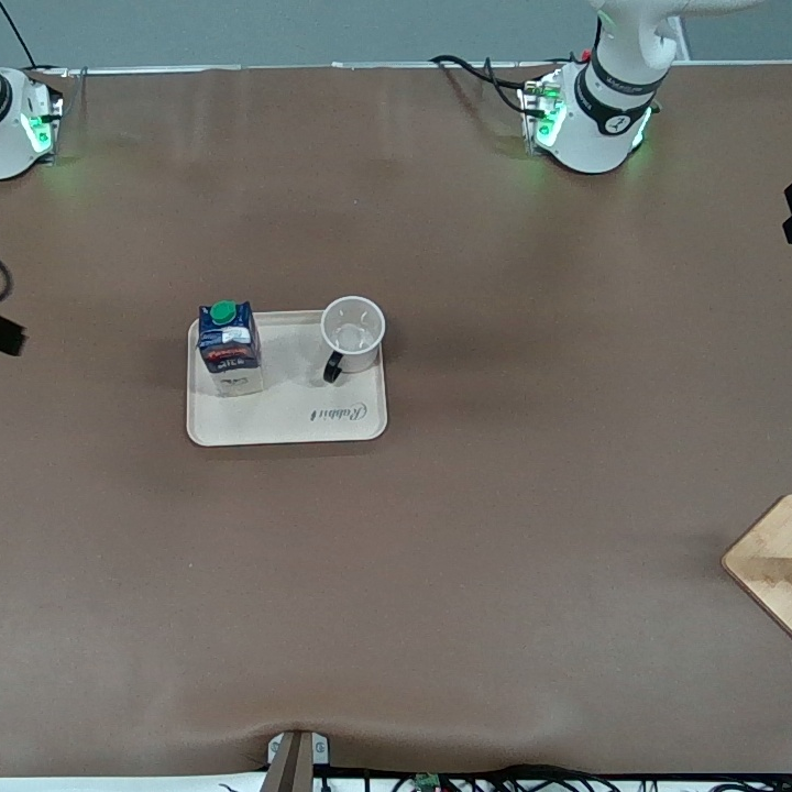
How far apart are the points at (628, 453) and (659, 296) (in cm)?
28.2
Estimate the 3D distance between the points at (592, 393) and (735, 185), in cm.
49.2
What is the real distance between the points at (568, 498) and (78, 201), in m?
0.94
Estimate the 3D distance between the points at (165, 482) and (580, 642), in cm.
62.9
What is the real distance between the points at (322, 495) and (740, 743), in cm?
63.4
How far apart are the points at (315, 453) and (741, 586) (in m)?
0.63
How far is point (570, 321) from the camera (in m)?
1.17
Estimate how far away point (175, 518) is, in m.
1.07
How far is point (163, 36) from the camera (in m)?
2.45
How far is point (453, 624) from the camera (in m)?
1.01
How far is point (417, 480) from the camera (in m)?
1.08
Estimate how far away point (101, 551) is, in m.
1.06
